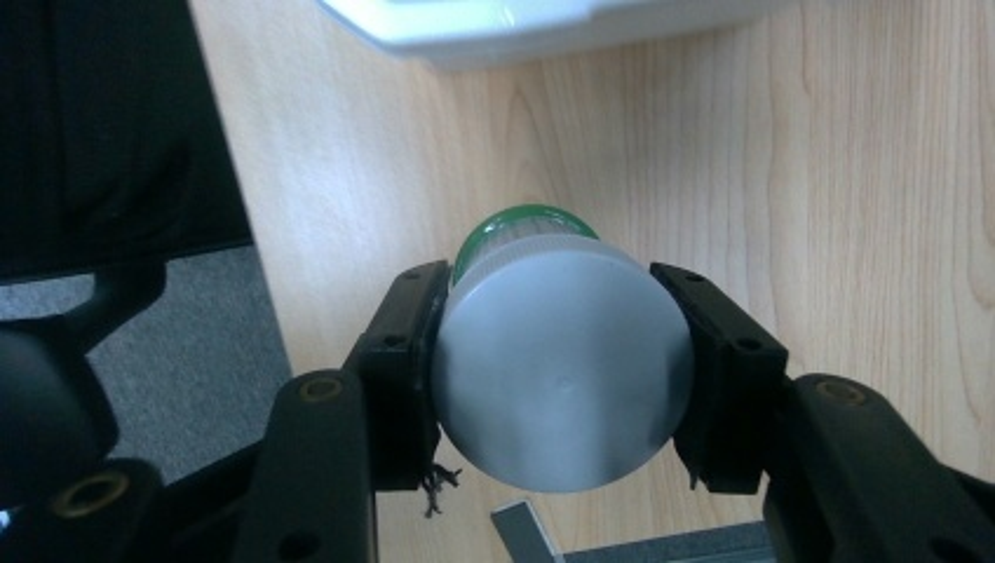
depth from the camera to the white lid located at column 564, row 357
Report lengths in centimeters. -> Roughly 7.7 centimeters
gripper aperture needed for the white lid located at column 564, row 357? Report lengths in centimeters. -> Roughly 4.0 centimeters
